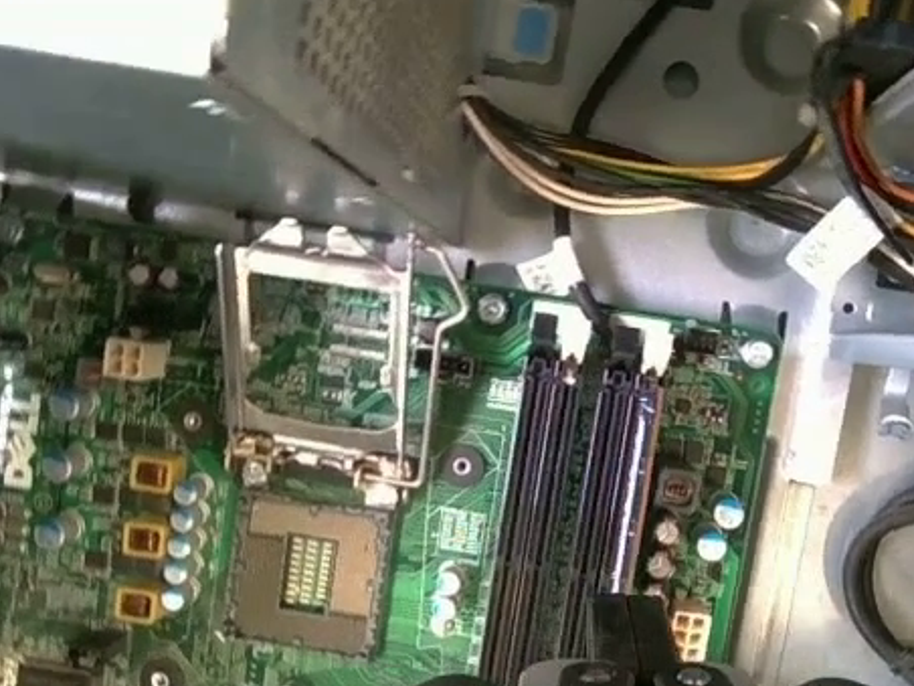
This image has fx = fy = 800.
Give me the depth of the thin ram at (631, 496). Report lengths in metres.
Close to 0.197 m.

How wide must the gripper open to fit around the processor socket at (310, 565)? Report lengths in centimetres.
Around 4.0 cm across.

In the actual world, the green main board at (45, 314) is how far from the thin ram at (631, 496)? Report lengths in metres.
I get 0.165 m.

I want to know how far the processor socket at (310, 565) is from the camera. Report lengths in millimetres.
Close to 221 mm.

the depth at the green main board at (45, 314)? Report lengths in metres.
0.215 m from the camera.

